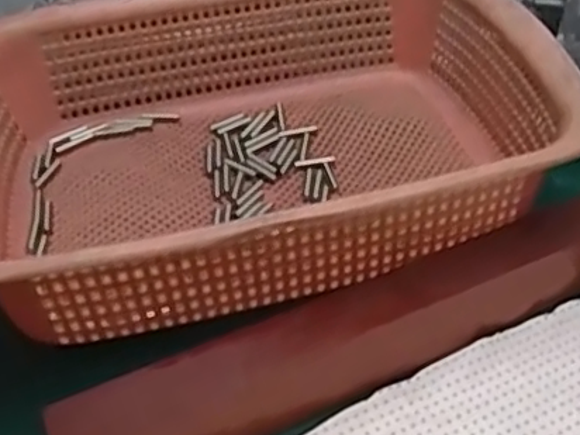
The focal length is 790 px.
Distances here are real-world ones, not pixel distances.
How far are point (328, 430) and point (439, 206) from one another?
0.102 m

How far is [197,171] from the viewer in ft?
1.472

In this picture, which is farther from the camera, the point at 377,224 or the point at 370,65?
the point at 370,65

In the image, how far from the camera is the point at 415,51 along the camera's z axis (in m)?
0.488

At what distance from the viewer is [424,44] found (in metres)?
0.481

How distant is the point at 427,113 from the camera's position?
1.526 feet

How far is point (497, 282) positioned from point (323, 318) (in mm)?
77

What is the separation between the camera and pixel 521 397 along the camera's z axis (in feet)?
1.071

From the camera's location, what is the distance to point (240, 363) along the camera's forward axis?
1.006 feet

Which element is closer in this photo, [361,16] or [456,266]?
[456,266]

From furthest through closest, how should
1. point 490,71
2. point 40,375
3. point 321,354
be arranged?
point 490,71
point 40,375
point 321,354

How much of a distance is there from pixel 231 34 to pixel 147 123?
74 millimetres

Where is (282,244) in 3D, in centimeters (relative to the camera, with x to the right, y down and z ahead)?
(-0.3, 1.1, 32.5)

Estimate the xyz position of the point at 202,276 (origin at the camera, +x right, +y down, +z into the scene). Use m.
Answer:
(-0.035, 0.024, 0.329)

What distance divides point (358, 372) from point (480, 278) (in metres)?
0.064

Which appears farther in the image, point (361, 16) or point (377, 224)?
point (361, 16)

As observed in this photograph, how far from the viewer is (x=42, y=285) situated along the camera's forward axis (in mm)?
315

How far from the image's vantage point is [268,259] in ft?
1.084

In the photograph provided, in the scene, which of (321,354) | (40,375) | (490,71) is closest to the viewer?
(321,354)

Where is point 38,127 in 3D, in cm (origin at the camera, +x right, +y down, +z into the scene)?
(-14.5, -5.2, 47.0)

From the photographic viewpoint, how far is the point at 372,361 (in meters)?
0.323

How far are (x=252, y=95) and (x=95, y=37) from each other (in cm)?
9.8
